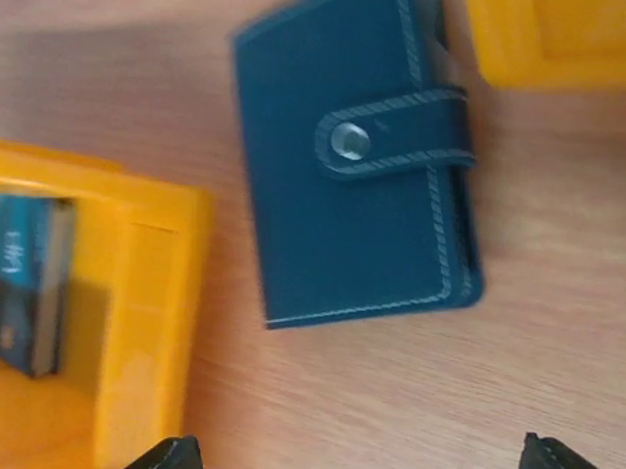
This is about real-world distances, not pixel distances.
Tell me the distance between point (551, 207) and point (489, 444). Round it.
7 cm
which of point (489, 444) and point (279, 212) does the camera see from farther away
point (279, 212)
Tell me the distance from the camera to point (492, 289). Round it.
16 cm
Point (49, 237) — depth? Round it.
27 cm
